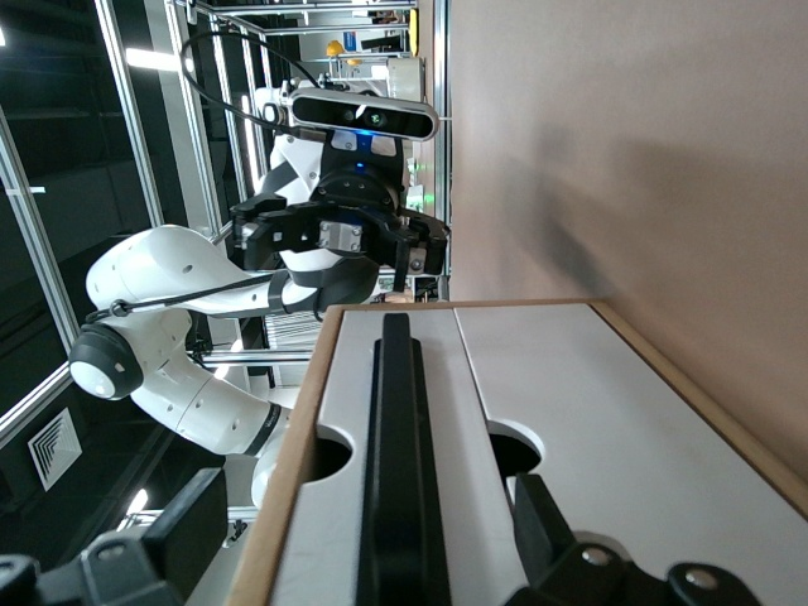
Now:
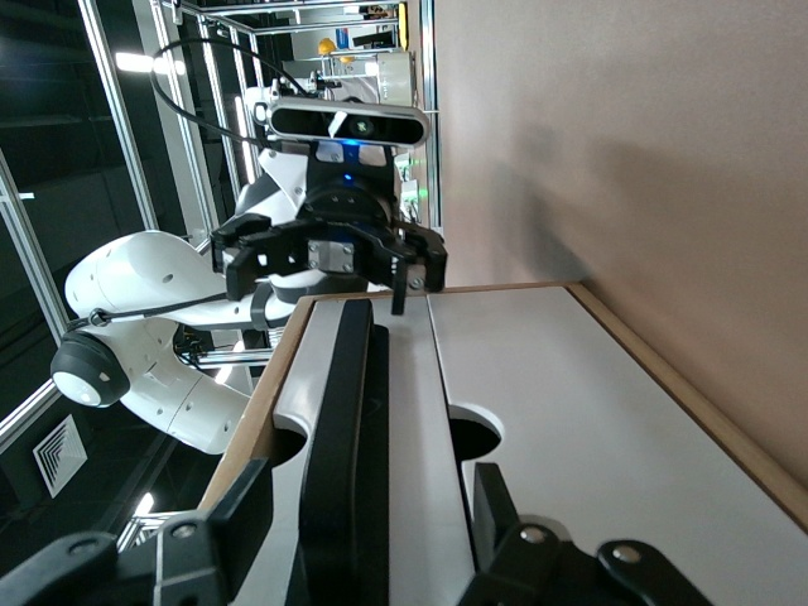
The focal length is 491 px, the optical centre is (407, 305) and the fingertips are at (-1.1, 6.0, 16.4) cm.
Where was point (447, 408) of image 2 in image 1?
[486, 423]
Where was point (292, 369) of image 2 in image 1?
[329, 379]
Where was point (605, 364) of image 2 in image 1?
[635, 384]
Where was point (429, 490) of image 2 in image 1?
[478, 504]
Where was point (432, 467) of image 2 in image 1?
[478, 482]
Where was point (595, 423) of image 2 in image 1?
[631, 444]
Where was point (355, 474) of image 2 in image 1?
[422, 487]
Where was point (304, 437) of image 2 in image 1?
[349, 449]
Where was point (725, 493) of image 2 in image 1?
[764, 516]
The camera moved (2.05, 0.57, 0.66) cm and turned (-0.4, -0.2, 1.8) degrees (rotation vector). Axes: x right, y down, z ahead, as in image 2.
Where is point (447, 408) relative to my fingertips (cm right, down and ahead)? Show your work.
Same point in image 1: (486, 423)
Lens distortion: small
Without the rotation = (486, 423) rotated by (0.4, 0.2, -1.8) degrees = (491, 417)
Parallax in x = 491 - 447 = 44 px
Pixels from centre = 491 - 407 = 84 px
Depth = (focal length · move right - pixels from centre · move ahead) / parallax = (491 · 2.05 - 84 · 0.66) / 44 = (1006.55 - 55.44) / 44 = 951.11 / 44 = 21.6 cm
Right of the camera = (x - centre x) · depth / focal length = (447 - 407) · 21.6 / 491 = 1.8 cm
Down from the camera = (y - centre y) · depth / focal length = (408 - 305) · 21.6 / 491 = 4.5 cm
Offset = (right, down, depth) - fingertips = (1.8, 4.5, 21.6) - (-1.1, 6.0, 16.4) = (2.9, -1.5, 5.2) cm
Would closing now pinch that exact spot? no
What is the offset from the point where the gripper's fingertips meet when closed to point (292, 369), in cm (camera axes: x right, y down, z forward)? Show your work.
Same point in image 1: (329, 379)
Lens distortion: small
Without the rotation = (329, 379) rotated by (0.4, 0.2, -1.8) degrees = (333, 378)
Parallax in x = 333 - 292 = 41 px
Pixels from centre = 333 - 407 = -74 px
Depth = (focal length · move right - pixels from centre · move ahead) / parallax = (491 · 2.05 - (-74) · 0.66) / 41 = (1006.55 - (-48.84)) / 41 = 1055.39 / 41 = 25.7 cm
Right of the camera = (x - centre x) · depth / focal length = (292 - 407) · 25.7 / 491 = -6.0 cm
Down from the camera = (y - centre y) · depth / focal length = (369 - 305) · 25.7 / 491 = 3.3 cm
Offset = (right, down, depth) - fingertips = (-6.0, 3.3, 25.7) - (-1.1, 6.0, 16.4) = (-4.9, -2.7, 9.3) cm
Would closing now pinch that exact spot? no
